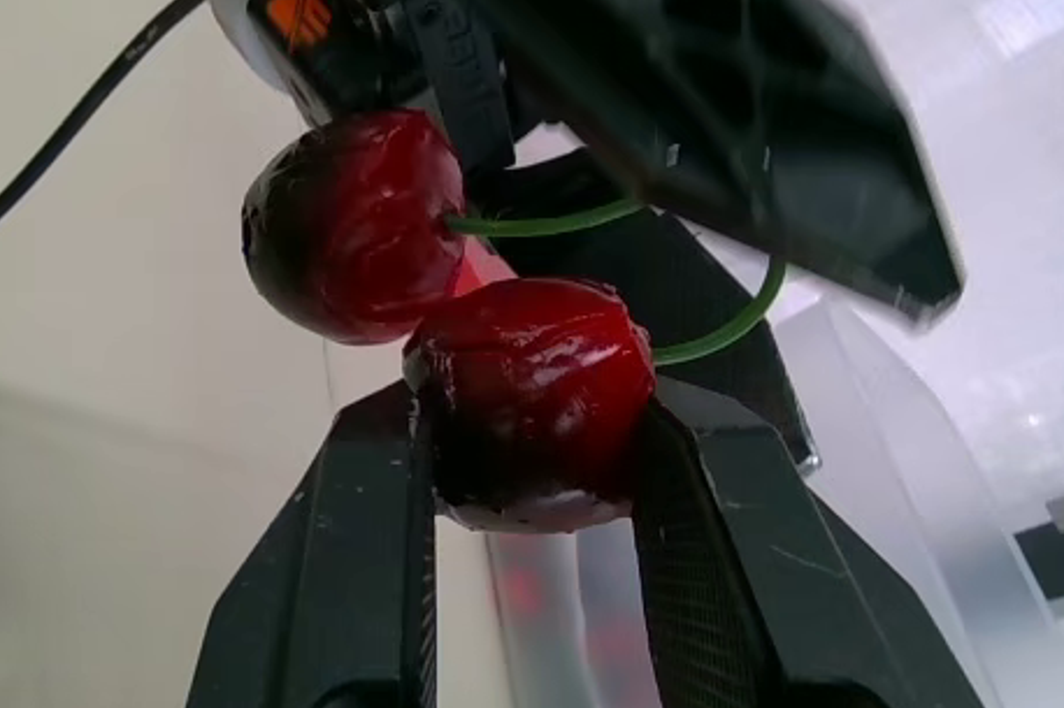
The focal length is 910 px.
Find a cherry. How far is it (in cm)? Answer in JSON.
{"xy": [354, 249], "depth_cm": 10.6}
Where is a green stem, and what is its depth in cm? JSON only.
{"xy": [477, 226], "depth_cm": 11.3}
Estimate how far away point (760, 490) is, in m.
0.070
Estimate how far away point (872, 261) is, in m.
0.081
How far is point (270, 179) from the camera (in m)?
0.110
